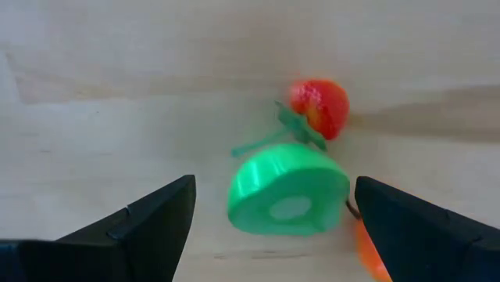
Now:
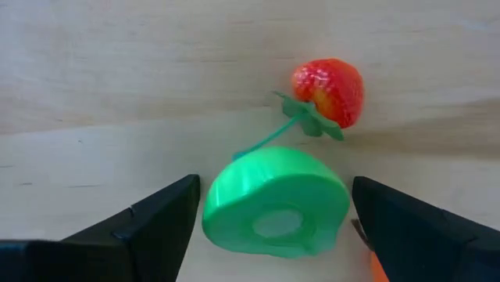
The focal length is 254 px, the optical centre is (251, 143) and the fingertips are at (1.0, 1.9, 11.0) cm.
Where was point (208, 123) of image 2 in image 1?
[210, 102]
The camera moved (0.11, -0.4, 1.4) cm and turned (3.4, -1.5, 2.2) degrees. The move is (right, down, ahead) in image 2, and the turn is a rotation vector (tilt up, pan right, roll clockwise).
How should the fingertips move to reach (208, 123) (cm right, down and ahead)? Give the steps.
In image 1: (210, 102)
Lens distortion: small
Corrected for the turn = (210, 102) rotated by (-3.4, 1.5, -2.2) degrees = (216, 119)
Shift in x = 216 - 208 = 8 px, too small to triangulate
Depth ≈ 10.7 cm
Right of the camera = (x - centre x) · depth / focal length = (208 - 251) · 10.7 / 254 = -1.8 cm
Down from the camera = (y - centre y) · depth / focal length = (123 - 143) · 10.7 / 254 = -0.8 cm
From the fingertips = (right, down, depth) - fingertips = (-1.8, -0.8, 10.7) - (1.0, 1.9, 11.0) = (-2.8, -2.7, -0.3) cm
Would closing now pinch that exact spot? no
